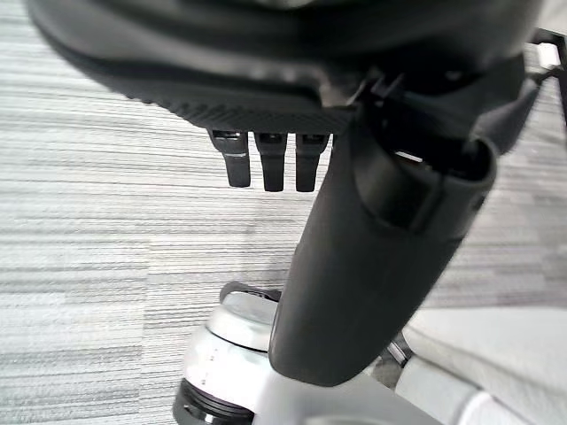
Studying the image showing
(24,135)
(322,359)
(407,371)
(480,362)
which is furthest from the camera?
(24,135)

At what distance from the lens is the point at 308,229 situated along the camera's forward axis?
83 millimetres

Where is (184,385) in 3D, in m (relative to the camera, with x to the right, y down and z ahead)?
(-0.098, 0.143, 0.236)

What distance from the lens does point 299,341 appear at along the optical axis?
0.333 feet

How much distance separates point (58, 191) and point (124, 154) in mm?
147

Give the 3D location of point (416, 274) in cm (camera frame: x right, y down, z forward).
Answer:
(3.1, 1.4, 7.0)

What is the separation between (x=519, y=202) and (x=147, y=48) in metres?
1.043

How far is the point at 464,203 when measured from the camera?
0.192 feet

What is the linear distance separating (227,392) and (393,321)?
198 mm

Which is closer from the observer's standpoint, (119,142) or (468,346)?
(468,346)

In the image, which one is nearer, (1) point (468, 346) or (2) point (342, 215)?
(2) point (342, 215)

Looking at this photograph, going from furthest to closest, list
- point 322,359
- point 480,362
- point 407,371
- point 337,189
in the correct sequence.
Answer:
1. point 407,371
2. point 480,362
3. point 322,359
4. point 337,189

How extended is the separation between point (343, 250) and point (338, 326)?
1.24 inches

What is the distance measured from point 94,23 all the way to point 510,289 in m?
0.958

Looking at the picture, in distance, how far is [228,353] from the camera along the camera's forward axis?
0.228 meters

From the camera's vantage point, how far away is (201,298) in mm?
572

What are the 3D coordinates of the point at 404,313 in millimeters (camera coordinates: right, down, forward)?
(32, 27, 80)

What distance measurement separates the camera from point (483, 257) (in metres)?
0.742

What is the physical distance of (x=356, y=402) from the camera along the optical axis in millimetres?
191

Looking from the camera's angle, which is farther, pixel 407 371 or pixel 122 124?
pixel 122 124

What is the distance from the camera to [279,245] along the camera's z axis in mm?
624

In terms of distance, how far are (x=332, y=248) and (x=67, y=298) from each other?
26.07 inches

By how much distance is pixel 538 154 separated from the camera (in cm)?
87.7
